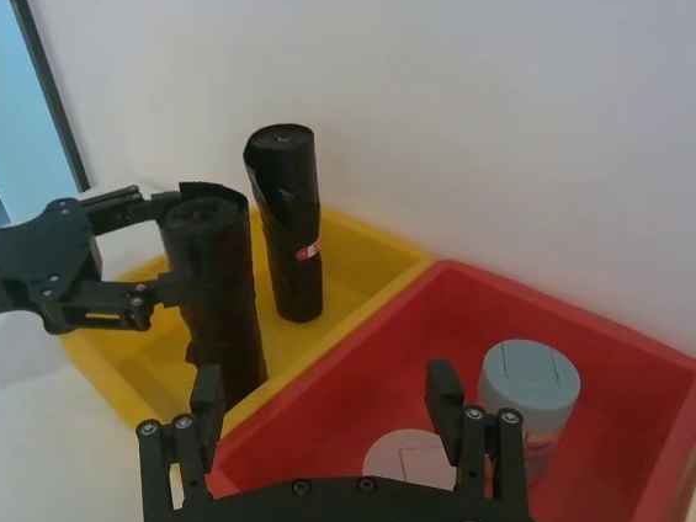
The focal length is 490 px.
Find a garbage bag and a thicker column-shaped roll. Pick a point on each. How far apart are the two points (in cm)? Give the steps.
Garbage bag: at (280, 186), depth ~ 33.2 cm
Thicker column-shaped roll: at (217, 272), depth ~ 25.6 cm
Offset in the image plane ~ 6.6 cm
Depth offset = 33.2 - 25.6 = 7.6 cm
Total distance = sqrt(offset in the image plane**2 + depth offset**2) = sqrt(6.6**2 + 7.6**2) = 10.1 cm
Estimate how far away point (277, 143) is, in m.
0.33
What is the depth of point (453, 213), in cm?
36.0
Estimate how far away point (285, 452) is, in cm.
28.5
